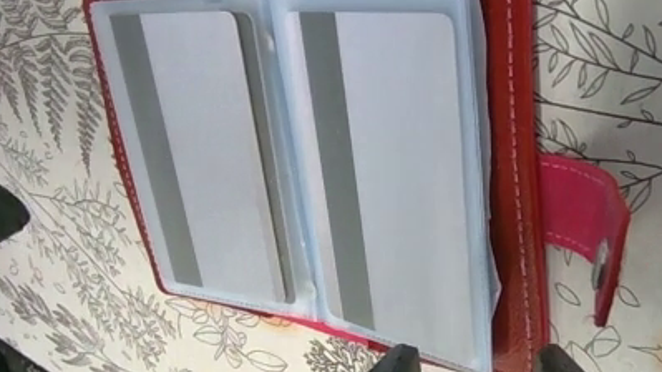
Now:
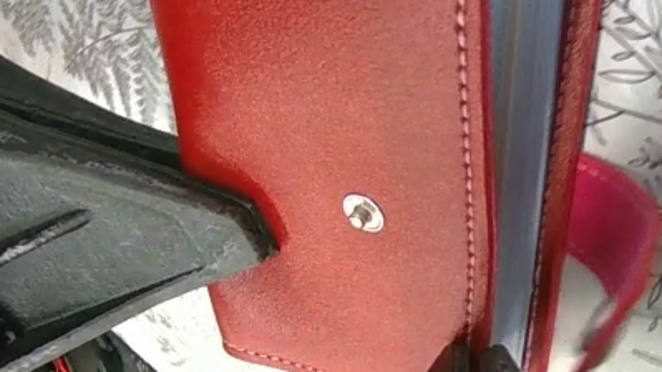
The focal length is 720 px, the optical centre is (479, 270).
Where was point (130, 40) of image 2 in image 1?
[40, 46]
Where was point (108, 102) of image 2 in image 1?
[11, 104]
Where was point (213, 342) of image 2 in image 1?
[117, 328]
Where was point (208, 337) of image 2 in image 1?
[110, 326]
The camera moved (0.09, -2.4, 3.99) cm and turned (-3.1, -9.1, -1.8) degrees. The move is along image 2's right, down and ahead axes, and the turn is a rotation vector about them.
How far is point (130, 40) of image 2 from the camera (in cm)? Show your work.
In image 1: (40, 46)
Lens distortion: small
Corrected for the turn = (40, 46) rotated by (3.1, 9.1, 1.8) degrees = (185, 11)
Disparity in x = 185 − 130 = 55 px
Pixels from centre = 185 − 479 = -294 px
Depth = (focal length × move right − pixels from centre × move ahead) ÷ disparity = (720 × 0.09 − (-294) × 3.99) ÷ 55 = (64.8 − (-1173.06)) ÷ 55 = 1237.86 ÷ 55 = 22.5 cm
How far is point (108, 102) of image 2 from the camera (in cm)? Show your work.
In image 1: (11, 104)
Lens distortion: small
Corrected for the turn = (11, 104) rotated by (3.1, 9.1, 1.8) degrees = (160, 66)
Disparity in x = 160 − 108 = 52 px
Pixels from centre = 160 − 479 = -319 px
Depth = (focal length × move right − pixels from centre × move ahead) ÷ disparity = (720 × 0.09 − (-319) × 3.99) ÷ 52 = (64.8 − (-1272.81)) ÷ 52 = 1337.61 ÷ 52 = 25.7 cm
